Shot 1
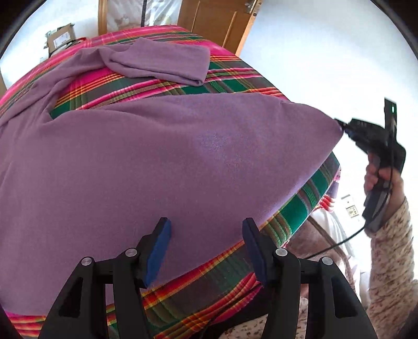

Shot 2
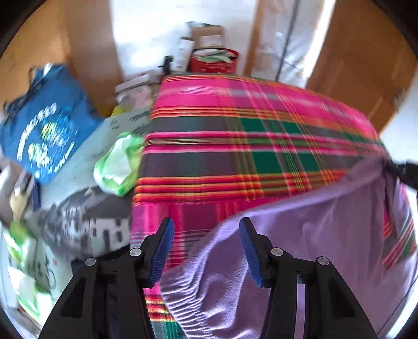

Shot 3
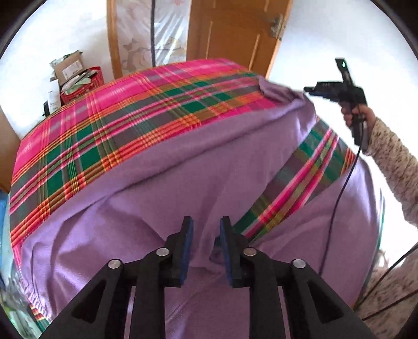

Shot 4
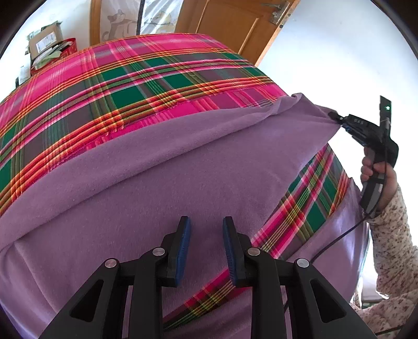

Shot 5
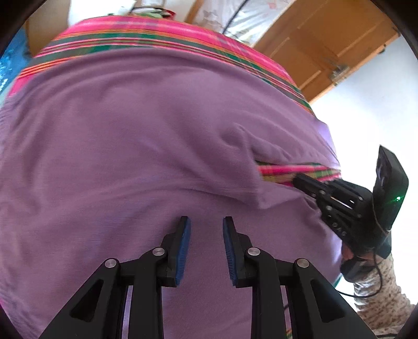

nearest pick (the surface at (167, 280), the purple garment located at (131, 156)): surface at (167, 280)
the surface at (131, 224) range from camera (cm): 10.3
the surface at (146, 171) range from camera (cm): 12.0
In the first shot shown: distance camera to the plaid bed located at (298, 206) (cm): 16.4
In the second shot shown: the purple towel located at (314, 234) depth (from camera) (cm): 15.1
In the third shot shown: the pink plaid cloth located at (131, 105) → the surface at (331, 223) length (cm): 41.2
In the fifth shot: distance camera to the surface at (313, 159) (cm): 25.5
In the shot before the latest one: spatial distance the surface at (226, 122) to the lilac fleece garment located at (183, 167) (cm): 7.4
